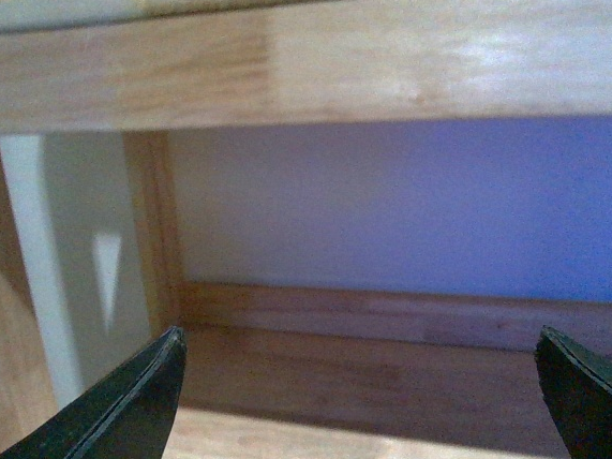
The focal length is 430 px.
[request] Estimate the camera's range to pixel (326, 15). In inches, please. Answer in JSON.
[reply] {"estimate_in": 7.4}
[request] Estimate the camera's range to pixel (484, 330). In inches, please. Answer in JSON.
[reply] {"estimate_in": 20.5}
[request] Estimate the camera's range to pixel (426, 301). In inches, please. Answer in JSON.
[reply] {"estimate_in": 21.2}
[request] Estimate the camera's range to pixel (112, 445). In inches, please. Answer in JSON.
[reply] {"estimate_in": 2.8}
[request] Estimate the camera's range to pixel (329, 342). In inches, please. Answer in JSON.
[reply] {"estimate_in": 21.4}
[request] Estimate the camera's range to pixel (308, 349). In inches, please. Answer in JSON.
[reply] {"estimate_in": 20.9}
